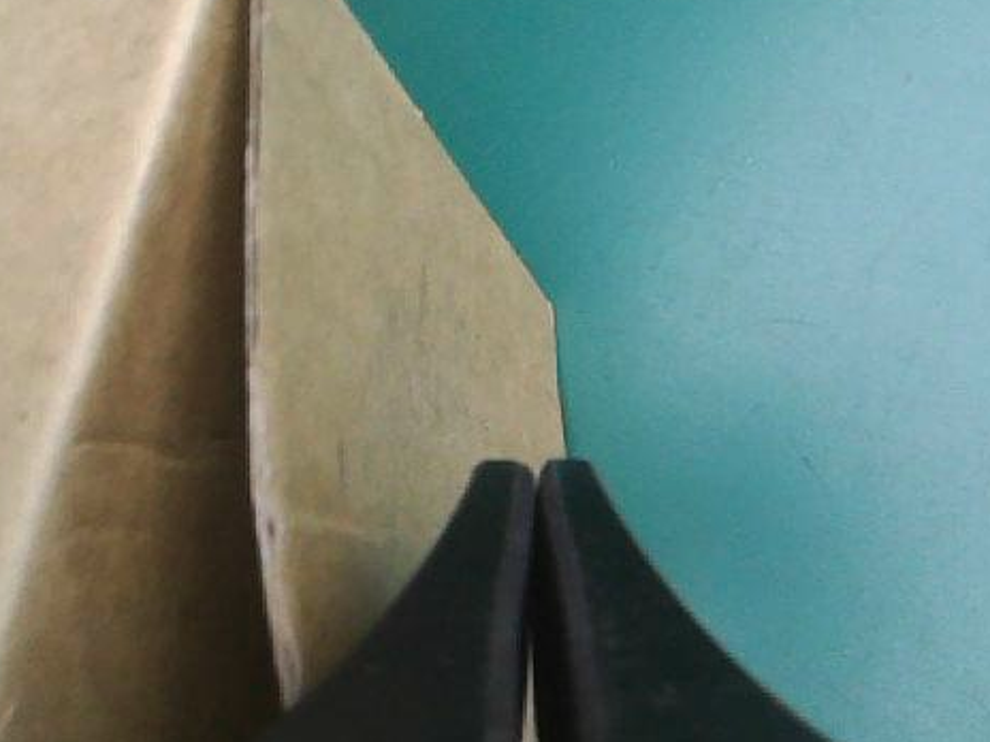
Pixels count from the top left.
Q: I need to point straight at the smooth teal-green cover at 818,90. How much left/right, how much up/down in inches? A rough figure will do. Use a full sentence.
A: For the TCP to aim directly at the smooth teal-green cover at 818,90, the required in-plane correction is 3 inches right and 1 inch up.
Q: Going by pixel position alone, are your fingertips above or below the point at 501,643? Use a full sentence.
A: The fingertips appear above the point at 501,643 in the picture.
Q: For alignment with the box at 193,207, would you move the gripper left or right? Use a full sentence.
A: Aligning the TCP with the box at 193,207 requires a shift to the left.
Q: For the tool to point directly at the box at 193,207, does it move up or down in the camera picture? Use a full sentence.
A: As shown by the wrist cam, the gripper reaches the box at 193,207 in aim by moving up.
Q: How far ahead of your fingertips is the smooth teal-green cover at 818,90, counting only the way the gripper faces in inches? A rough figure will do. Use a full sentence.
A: Ignoring sideways offset, the smooth teal-green cover at 818,90 is ahead of the fingertips along the gripper's pointing direction by 7 inches.
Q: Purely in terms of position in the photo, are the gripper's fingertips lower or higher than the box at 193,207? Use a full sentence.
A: In the photo, the gripper's fingertips appear lower than the box at 193,207.
